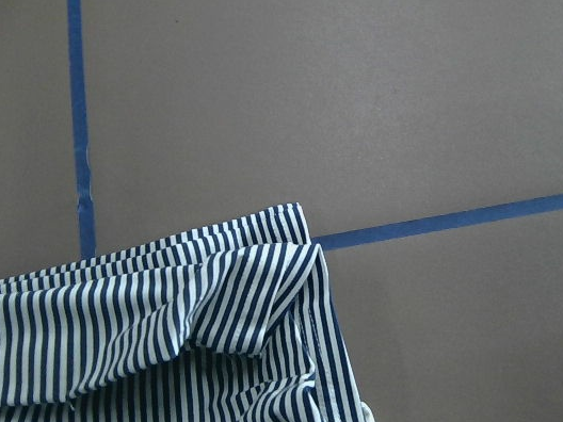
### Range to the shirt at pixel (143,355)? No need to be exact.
Approx. 0.26 meters

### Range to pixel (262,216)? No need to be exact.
Approx. 0.31 meters

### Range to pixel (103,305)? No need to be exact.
Approx. 0.28 meters

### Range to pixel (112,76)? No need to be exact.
Approx. 0.36 meters

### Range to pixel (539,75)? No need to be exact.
Approx. 0.34 meters

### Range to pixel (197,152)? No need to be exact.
Approx. 0.33 meters

